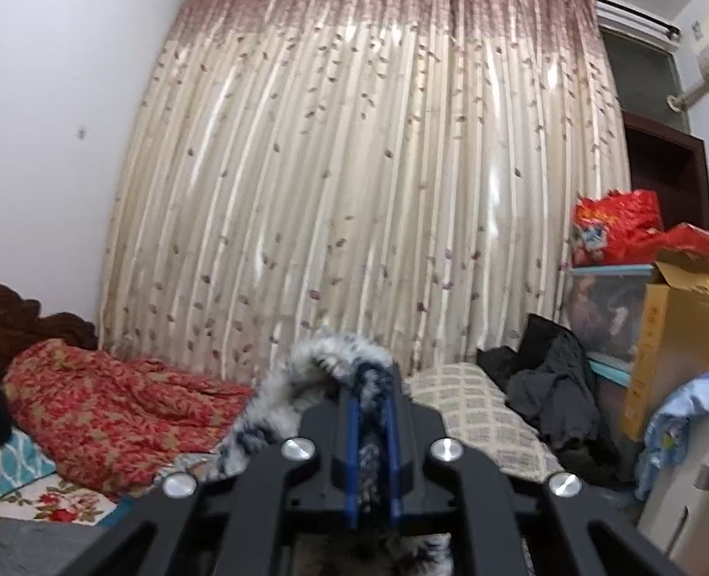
true distance pixel 177,267 to pixel 126,285 (feet) = 1.0
pixel 161,147 depth estimate (feet) = 5.3
3D distance between pixel 169,64 and pixel 161,147 (feet) = 1.7
depth at pixel 493,35 (feet) = 4.5
pixel 169,64 distance from viewpoint (feet) = 5.3
